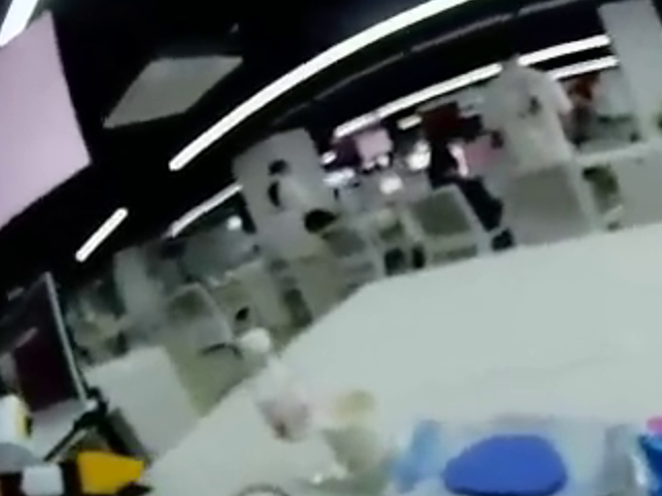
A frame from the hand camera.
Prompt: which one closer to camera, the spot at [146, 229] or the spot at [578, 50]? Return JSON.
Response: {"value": "spot at [578, 50]"}

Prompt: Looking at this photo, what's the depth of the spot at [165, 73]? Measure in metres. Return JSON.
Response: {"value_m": 2.93}

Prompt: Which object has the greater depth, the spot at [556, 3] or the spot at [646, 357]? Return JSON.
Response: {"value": "spot at [556, 3]"}

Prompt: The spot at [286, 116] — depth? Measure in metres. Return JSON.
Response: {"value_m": 5.69}

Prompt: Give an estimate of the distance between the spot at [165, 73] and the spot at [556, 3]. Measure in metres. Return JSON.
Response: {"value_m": 4.04}

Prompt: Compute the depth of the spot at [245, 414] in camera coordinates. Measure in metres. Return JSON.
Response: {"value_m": 0.72}

